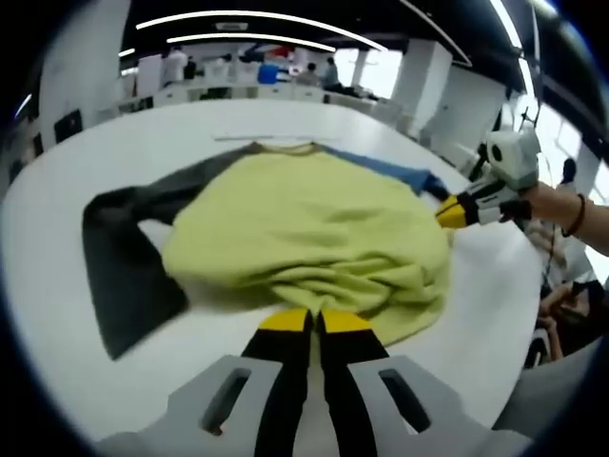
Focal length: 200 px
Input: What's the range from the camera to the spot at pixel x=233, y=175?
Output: 237 mm
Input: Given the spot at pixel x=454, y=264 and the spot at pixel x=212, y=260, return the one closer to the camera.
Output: The spot at pixel x=212, y=260
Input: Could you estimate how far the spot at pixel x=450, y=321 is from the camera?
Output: 143 mm
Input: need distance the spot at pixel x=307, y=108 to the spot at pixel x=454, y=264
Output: 805 mm
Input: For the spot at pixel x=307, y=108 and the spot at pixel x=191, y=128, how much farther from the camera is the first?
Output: 371 mm
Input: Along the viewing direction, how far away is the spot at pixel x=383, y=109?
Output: 2109 mm
